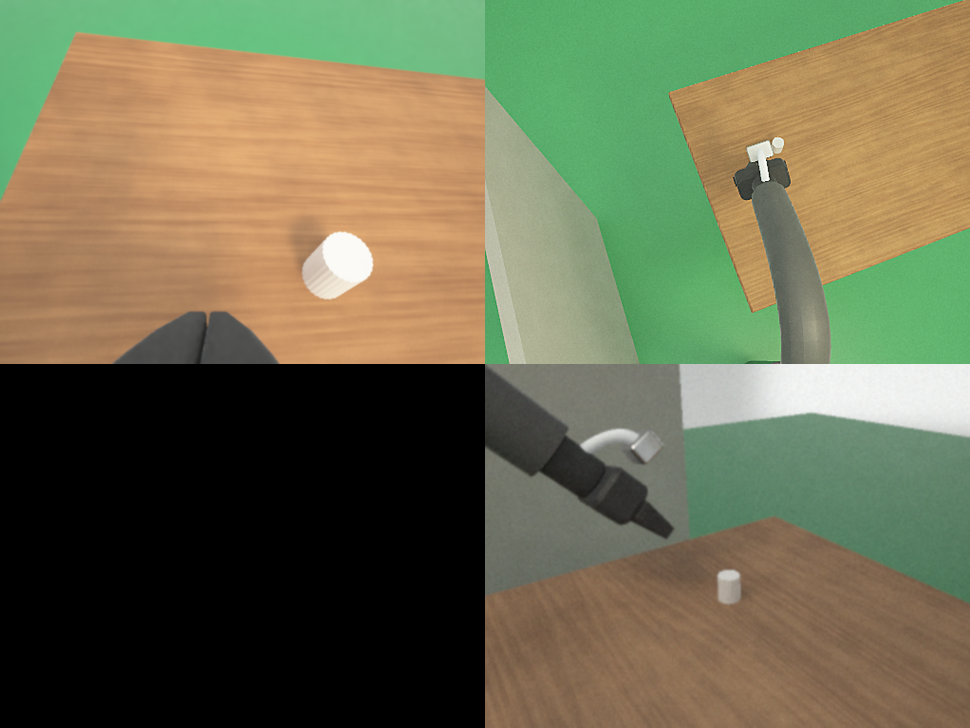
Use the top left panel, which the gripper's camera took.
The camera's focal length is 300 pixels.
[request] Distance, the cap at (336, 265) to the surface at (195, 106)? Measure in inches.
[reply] 6.2 in
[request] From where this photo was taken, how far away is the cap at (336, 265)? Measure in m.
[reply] 0.142 m
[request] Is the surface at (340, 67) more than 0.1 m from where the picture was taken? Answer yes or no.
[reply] Yes
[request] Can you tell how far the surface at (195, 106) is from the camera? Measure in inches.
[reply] 9.2 in
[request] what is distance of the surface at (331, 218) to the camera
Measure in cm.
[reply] 19.4 cm
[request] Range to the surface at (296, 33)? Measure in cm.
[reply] 171.3 cm
